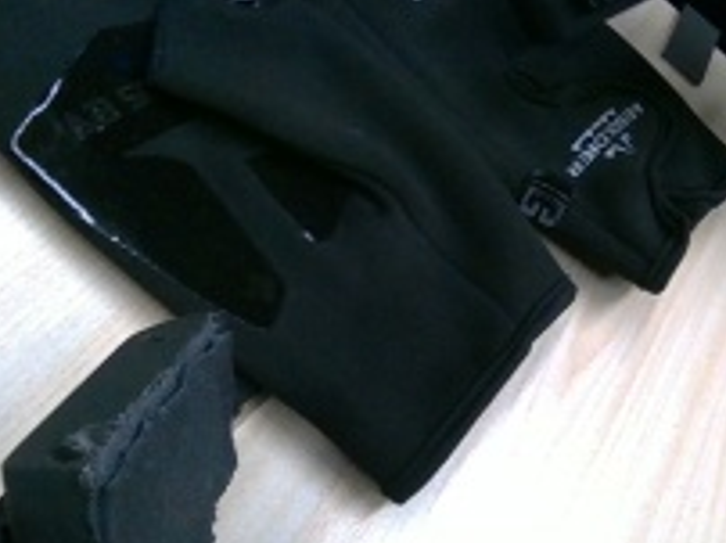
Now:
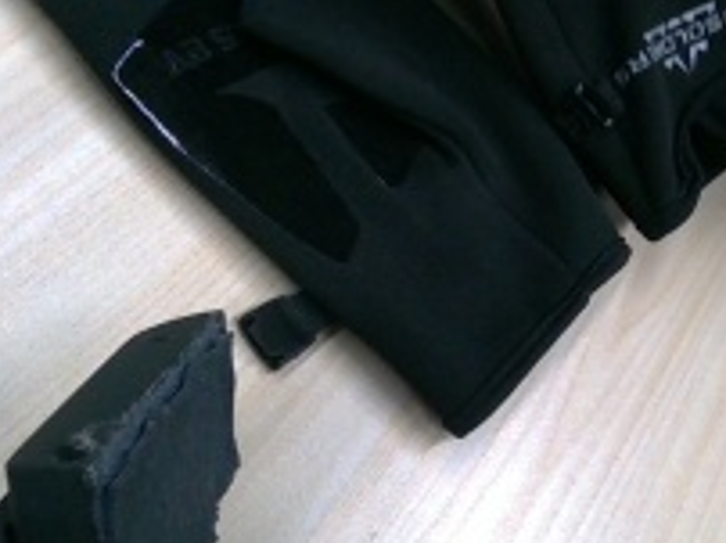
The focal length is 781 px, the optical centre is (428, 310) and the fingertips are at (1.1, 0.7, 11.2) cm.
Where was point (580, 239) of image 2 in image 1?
[521, 282]
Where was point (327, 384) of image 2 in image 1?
[254, 458]
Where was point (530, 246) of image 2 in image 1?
[468, 294]
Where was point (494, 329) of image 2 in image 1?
[430, 387]
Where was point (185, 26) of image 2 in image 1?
[89, 87]
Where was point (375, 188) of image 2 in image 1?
[302, 244]
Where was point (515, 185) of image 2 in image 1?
[451, 229]
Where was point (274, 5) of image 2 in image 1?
[187, 57]
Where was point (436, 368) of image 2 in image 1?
[372, 431]
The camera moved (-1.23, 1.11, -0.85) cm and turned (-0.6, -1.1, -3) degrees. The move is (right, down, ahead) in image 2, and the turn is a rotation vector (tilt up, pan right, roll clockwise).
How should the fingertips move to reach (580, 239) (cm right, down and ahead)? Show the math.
In image 1: (521, 282)
Lens distortion: small
With the camera's turn undone = (521, 282) rotated by (0.6, 1.1, 3) degrees = (538, 279)
Disparity in x = 538 - 580 = -42 px
Pixels from centre = 538 - 428 = 110 px
Depth = (focal length · move right - pixels from centre · move ahead) / disparity = (781 · (-1.23) - 110 · (-0.85)) / (-42) = (-960.63 - (-93.5)) / (-42) = -867.13 / (-42) = 20.6 cm
Right of the camera = (x - centre x) · depth / focal length = (580 - 428) · 20.6 / 781 = 4.0 cm
Down from the camera = (y - centre y) · depth / focal length = (239 - 310) · 20.6 / 781 = -1.9 cm
From the fingertips = (right, down, depth) - fingertips = (4.0, -1.9, 20.6) - (1.1, 0.7, 11.2) = (2.9, -2.6, 9.4) cm
Between the fingers? no
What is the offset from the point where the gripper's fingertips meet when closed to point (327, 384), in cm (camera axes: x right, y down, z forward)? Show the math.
In image 1: (254, 458)
Lens distortion: small
With the camera's turn undone = (254, 458) rotated by (0.6, 1.1, 3) degrees = (263, 440)
Disparity in x = 263 - 327 = -64 px
Pixels from centre = 263 - 428 = -165 px
Depth = (focal length · move right - pixels from centre · move ahead) / disparity = (781 · (-1.23) - (-165) · (-0.85)) / (-64) = (-960.63 - 140.25) / (-64) = -1100.88 / (-64) = 17.2 cm
Right of the camera = (x - centre x) · depth / focal length = (327 - 428) · 17.2 / 781 = -2.2 cm
Down from the camera = (y - centre y) · depth / focal length = (384 - 310) · 17.2 / 781 = 1.6 cm
From the fingertips = (right, down, depth) - fingertips = (-2.2, 1.6, 17.2) - (1.1, 0.7, 11.2) = (-3.3, 0.9, 6.0) cm
Between the fingers? no
